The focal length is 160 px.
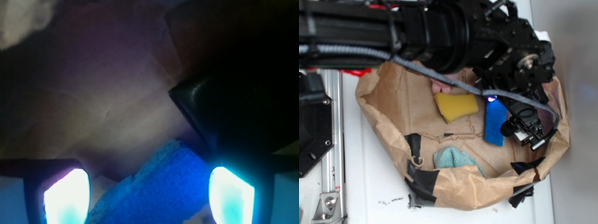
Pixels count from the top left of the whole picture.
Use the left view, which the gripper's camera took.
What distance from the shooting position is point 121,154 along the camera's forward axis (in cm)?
9.5

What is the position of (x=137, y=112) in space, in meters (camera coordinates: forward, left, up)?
(0.091, 0.007, -0.001)

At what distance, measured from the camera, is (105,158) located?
96mm

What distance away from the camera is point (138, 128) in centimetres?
9.2

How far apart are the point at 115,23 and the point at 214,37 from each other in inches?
2.07

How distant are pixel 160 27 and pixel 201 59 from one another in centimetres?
2.7

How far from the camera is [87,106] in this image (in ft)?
0.292

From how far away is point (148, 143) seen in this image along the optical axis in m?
0.094

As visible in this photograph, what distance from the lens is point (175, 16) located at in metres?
0.079

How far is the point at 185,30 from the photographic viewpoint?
8.1 centimetres

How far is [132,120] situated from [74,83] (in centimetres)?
3.9

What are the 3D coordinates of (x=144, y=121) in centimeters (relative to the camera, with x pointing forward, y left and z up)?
(9.2, 0.3, -0.5)

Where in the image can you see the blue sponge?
[155,192]

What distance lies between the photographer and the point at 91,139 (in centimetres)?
9.2

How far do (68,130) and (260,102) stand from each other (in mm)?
107
